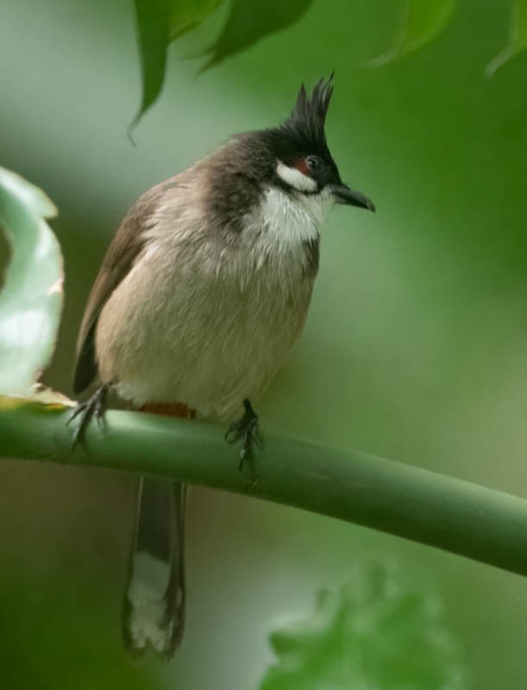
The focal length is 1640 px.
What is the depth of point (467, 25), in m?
0.418
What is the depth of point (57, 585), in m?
0.642
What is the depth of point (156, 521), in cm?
55.4
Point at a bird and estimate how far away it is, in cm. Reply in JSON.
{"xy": [207, 320], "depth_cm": 52.4}
